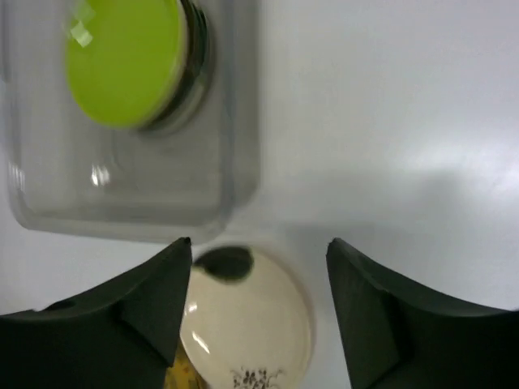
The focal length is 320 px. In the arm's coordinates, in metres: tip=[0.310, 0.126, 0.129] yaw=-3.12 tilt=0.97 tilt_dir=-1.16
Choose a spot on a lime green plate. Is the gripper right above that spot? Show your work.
Lime green plate: at (126, 44)
Going straight down, the gripper lands at: (340, 225)
Offset right in the image ≈ -0.184 m
Offset up in the image ≈ 0.170 m
Image right, in the arm's axes = (cos(yaw), sin(yaw)) = (cos(-3.12), sin(-3.12)) = (-1.000, -0.022)
Image up, in the arm's axes = (-sin(yaw), cos(yaw)) = (0.022, -1.000)
Move = offset right × image right + offset up × image up = -0.184 × (-1.000, -0.022) + 0.170 × (0.022, -1.000) = (0.188, -0.166) m
New position = tip + move = (0.310, 0.126) + (0.188, -0.166) = (0.498, -0.040) m
Distance to move = √(0.188² + (-0.166)²) = 0.251 m
Lined up (within 0.02 m)? 0.251 ≥ 0.02, so no
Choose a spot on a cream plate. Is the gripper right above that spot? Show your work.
Cream plate: at (246, 331)
Going straight down, the gripper lands at: (340, 225)
Offset right in the image ≈ -0.094 m
Offset up in the image ≈ -0.108 m
Image right, in the arm's axes = (cos(yaw), sin(yaw)) = (cos(-3.12), sin(-3.12)) = (-1.000, -0.022)
Image up, in the arm's axes = (-sin(yaw), cos(yaw)) = (0.022, -1.000)
Move = offset right × image right + offset up × image up = -0.094 × (-1.000, -0.022) + (-0.108) × (0.022, -1.000) = (0.092, 0.110) m
New position = tip + move = (0.310, 0.126) + (0.092, 0.110) = (0.402, 0.236) m
Distance to move = √(0.092² + 0.110²) = 0.143 m
Lined up (within 0.02 m)? 0.143 ≥ 0.02, so no
